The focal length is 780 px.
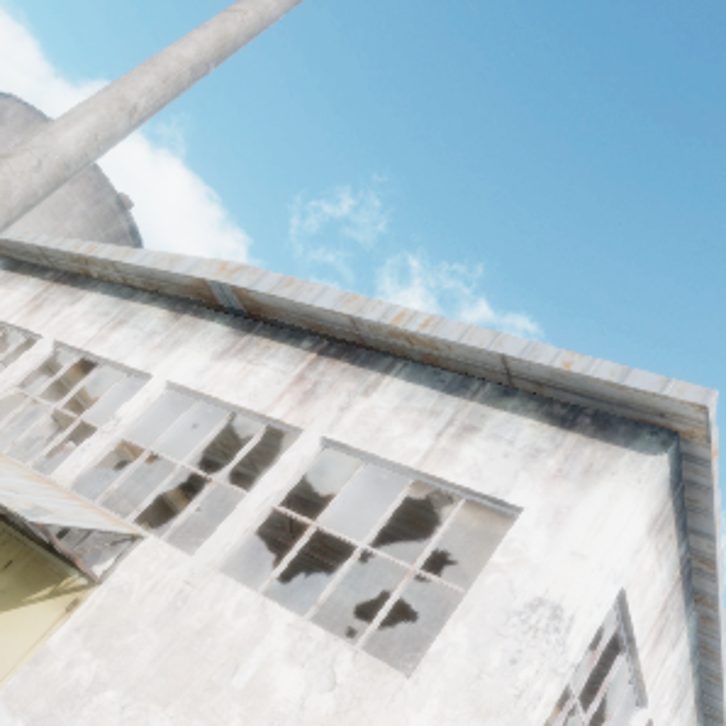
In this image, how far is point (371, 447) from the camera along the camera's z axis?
11673 millimetres

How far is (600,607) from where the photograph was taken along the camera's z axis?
9.10 m

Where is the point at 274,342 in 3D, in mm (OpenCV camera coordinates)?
(-1569, -304, 14651)

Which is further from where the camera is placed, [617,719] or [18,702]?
[617,719]

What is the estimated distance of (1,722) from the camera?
33.6ft

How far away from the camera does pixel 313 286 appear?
47.2 ft

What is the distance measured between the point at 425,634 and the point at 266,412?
1396 cm

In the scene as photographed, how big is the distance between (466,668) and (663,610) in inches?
172

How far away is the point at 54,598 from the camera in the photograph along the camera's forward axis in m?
11.6

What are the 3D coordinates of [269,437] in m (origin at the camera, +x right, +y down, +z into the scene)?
(-2.31, 1.97, 19.98)

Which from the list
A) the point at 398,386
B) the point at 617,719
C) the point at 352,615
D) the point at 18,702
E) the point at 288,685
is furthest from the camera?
the point at 352,615

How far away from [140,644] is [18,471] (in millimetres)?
4681

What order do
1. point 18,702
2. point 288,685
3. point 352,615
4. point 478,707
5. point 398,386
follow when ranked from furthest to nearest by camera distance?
point 352,615 > point 398,386 > point 18,702 > point 288,685 > point 478,707

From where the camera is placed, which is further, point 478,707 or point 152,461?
point 152,461

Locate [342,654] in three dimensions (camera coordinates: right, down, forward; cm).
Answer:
(-24, 354, 915)

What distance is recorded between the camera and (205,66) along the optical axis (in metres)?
6.23

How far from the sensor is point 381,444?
11631 millimetres

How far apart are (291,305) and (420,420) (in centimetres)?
394

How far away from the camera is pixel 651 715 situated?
12.0m

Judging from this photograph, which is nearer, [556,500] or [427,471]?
[556,500]

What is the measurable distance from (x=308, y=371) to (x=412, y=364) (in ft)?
6.37

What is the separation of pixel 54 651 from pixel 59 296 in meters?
10.3

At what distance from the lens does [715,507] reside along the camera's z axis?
10.4 metres
